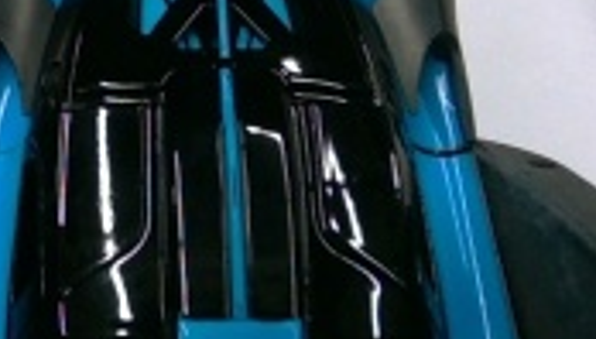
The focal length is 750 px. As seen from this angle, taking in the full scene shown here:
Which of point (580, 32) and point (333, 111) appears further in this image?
point (580, 32)

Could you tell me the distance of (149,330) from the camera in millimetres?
74

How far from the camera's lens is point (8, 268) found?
0.234 feet

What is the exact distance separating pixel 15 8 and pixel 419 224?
0.048 meters

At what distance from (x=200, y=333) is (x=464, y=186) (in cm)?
3.2

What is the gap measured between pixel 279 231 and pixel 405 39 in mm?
25

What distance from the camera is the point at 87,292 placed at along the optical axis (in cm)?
7.4

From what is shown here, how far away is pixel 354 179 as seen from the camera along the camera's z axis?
0.082 m

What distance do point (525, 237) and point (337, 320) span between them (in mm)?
20

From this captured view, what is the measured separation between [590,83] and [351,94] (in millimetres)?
214

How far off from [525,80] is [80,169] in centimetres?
22.0

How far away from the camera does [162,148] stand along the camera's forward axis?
0.078m

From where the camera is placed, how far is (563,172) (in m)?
0.087

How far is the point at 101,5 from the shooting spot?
82mm

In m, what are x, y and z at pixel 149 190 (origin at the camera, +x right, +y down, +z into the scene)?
(-0.016, 0.002, 0.077)

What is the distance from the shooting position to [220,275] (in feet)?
0.246

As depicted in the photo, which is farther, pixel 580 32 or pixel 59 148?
pixel 580 32

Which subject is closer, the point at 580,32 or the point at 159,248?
the point at 159,248

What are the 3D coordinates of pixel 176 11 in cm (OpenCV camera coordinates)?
(-1.4, -1.8, 8.3)

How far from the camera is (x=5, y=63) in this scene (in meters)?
0.075

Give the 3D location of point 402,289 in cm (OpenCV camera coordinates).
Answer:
(1.0, 1.2, 8.1)
